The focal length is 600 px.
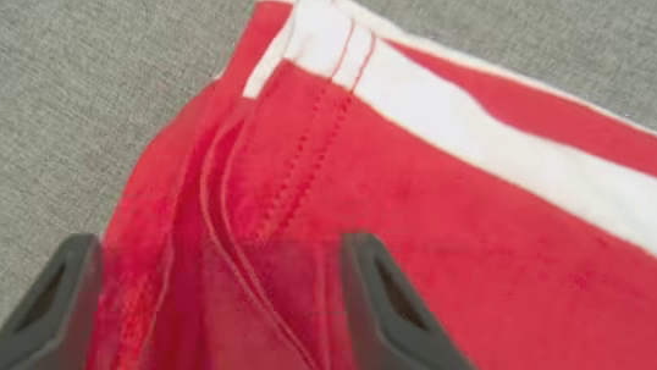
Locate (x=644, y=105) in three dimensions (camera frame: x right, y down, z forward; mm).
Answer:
(83, -21, 185)

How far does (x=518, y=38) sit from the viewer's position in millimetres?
183

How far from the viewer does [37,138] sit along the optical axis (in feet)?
0.53

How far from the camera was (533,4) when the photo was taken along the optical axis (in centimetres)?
18.6

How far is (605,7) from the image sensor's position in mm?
189

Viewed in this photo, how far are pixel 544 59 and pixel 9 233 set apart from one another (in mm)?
156

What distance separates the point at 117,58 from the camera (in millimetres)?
167

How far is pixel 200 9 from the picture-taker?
17.2 centimetres

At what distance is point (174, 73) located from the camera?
168 mm

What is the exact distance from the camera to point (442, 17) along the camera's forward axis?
0.595 feet

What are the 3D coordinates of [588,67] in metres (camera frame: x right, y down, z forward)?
(0.069, -0.032, 0.184)

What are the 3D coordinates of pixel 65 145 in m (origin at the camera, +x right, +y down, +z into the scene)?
(-0.074, -0.011, 0.161)

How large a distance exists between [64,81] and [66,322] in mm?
104

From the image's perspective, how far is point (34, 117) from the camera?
16.1 cm
